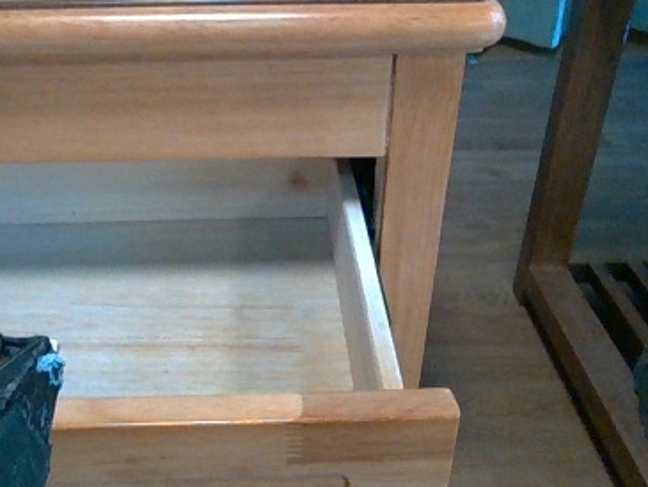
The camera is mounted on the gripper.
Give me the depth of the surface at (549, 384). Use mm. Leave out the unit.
812
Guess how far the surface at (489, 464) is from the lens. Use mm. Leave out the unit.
723
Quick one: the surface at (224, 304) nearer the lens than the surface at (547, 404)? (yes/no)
yes
